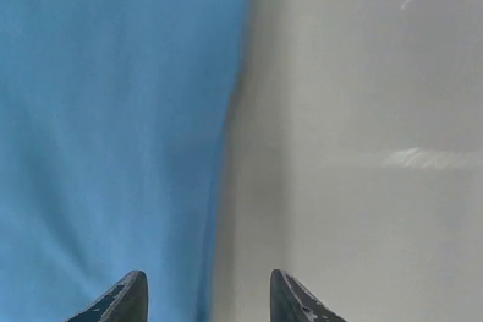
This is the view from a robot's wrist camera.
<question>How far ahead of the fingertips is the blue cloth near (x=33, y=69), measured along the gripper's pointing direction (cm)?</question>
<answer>7.4</answer>
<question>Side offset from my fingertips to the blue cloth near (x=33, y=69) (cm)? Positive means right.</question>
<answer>-6.5</answer>
